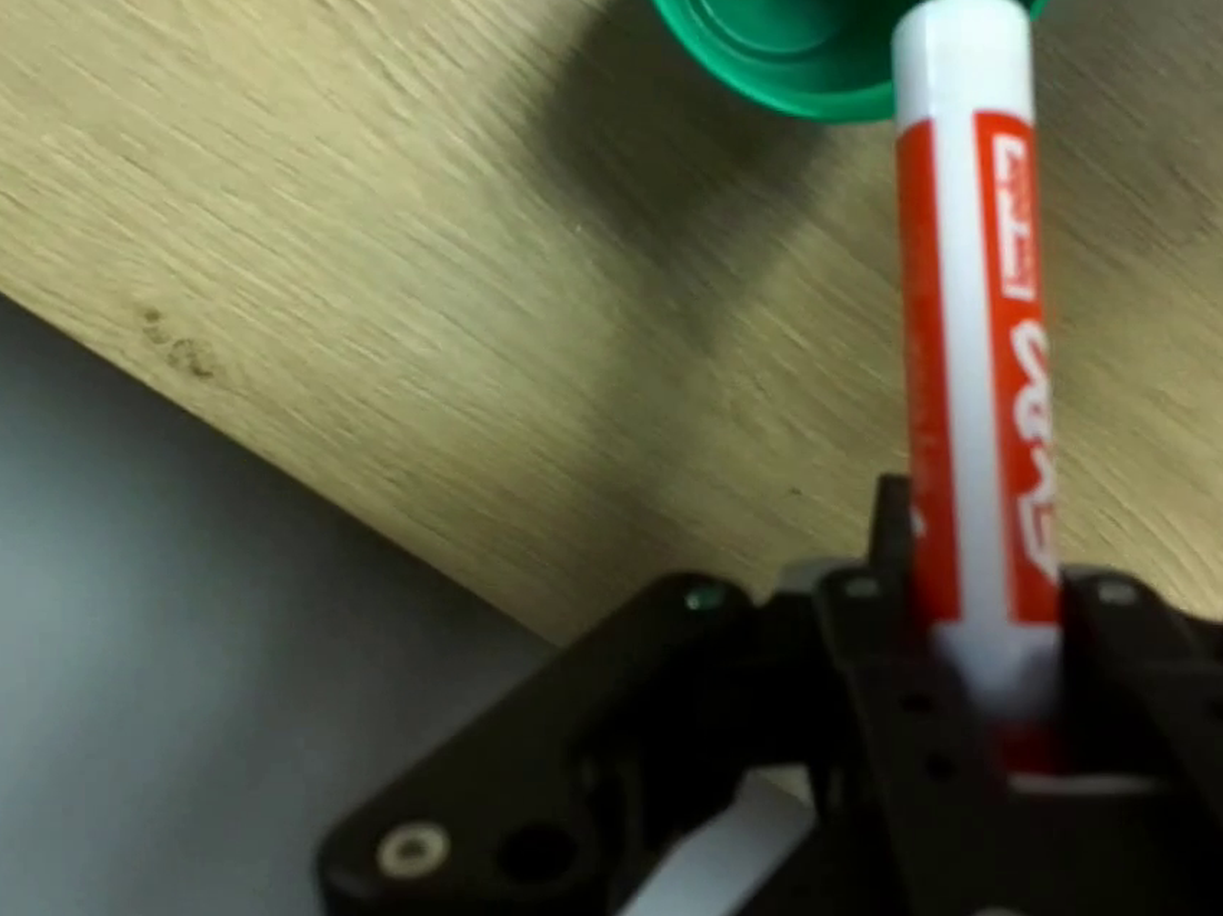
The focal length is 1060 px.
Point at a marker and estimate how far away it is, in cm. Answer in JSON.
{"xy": [978, 392], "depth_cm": 13.3}
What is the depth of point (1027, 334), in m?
0.135
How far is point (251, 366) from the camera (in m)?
0.286
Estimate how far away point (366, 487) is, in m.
0.299
